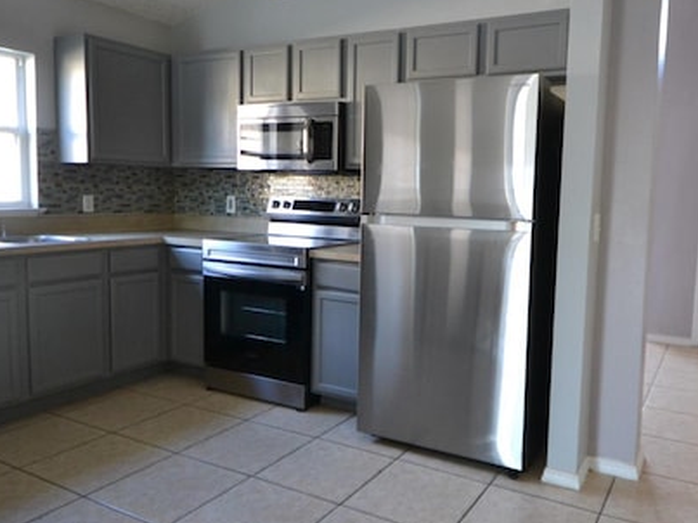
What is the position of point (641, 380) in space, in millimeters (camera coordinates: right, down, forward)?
(1228, 499, 2267)

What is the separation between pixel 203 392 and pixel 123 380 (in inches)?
19.8

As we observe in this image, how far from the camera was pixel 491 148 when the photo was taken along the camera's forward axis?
7.33 feet

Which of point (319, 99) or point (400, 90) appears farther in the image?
point (319, 99)

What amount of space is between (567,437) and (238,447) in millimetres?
1466

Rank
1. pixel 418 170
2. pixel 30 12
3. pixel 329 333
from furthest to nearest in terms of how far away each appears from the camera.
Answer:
pixel 30 12 → pixel 329 333 → pixel 418 170

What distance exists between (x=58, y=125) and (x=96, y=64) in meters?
0.46

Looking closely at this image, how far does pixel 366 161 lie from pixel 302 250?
0.66 meters

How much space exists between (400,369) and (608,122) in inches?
55.2

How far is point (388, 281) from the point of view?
257cm

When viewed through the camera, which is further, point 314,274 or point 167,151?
point 167,151

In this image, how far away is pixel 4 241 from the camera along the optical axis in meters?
3.37

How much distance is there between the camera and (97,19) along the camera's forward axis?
3.90 metres

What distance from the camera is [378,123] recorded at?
8.30 feet

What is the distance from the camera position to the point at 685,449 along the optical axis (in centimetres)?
257

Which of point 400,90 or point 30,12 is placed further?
point 30,12

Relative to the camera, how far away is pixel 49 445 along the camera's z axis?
2807 millimetres

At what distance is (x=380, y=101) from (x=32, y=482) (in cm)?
211

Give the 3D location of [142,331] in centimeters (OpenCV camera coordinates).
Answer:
(-120, 41, 357)

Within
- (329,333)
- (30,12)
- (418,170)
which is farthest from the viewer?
(30,12)

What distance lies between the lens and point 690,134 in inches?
159

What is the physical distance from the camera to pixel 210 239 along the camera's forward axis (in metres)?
3.38

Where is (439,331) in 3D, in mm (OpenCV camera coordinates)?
(399, 305, 2462)
